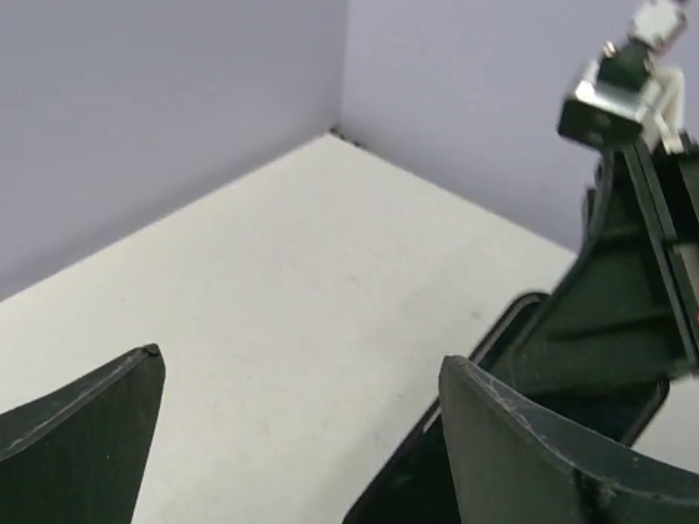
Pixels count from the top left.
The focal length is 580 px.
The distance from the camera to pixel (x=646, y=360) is 23.9 centimeters.
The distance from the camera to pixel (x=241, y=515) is 44.5 centimeters.
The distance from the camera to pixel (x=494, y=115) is 79.3 centimeters.
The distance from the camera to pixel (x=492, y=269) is 70.6 centimeters.
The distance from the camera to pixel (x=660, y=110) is 28.1 centimeters.
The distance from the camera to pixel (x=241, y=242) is 70.6 centimeters.
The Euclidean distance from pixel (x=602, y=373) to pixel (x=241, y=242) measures 52.5 centimeters.
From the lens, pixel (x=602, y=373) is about 24.4 centimeters away.
